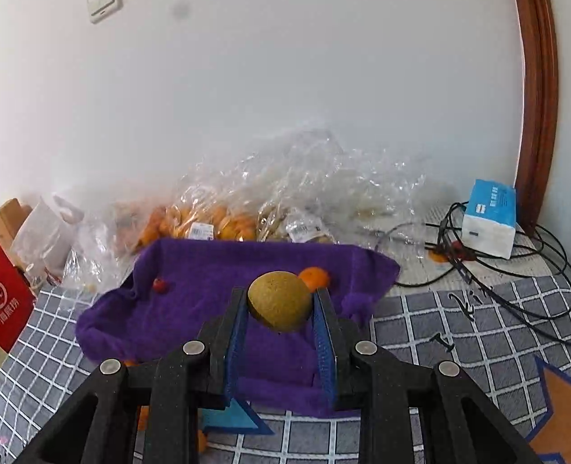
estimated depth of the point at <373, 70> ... 376 mm
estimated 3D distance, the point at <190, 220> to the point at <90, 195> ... 372 mm
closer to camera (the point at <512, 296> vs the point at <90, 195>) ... The point at <512, 296>
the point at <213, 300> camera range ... 354 mm
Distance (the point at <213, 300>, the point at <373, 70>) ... 424 mm
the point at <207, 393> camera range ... 65 mm
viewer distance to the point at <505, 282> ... 287 mm
